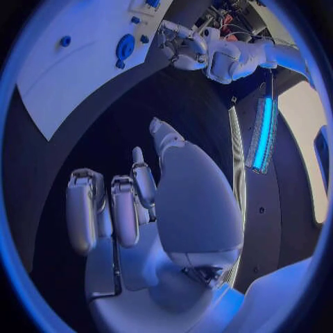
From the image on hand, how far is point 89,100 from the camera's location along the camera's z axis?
18.4 cm

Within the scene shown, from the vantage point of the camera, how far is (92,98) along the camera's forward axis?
0.195m

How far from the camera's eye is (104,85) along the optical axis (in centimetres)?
20.7

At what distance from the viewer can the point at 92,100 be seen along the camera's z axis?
19.8 cm

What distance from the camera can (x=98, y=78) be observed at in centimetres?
15.9

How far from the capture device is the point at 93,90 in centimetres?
17.0

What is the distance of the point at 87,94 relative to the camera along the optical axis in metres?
0.160

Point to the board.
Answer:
[77,77]
